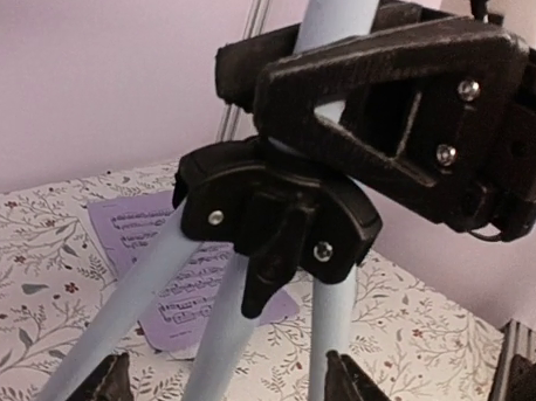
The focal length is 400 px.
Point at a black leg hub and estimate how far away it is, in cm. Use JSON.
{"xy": [289, 213], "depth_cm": 10.0}
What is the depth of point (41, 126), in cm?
57.7
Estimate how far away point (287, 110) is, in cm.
9.3
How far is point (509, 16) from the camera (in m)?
0.114
